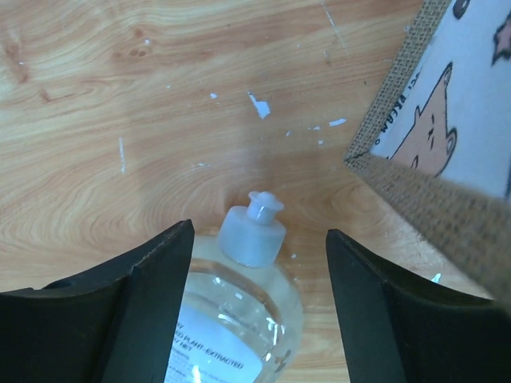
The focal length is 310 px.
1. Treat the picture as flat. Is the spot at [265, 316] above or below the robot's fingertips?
Below.
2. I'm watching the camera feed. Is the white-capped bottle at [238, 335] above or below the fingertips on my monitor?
Below.
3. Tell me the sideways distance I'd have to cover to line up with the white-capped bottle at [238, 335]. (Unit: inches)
0.3 inches left.
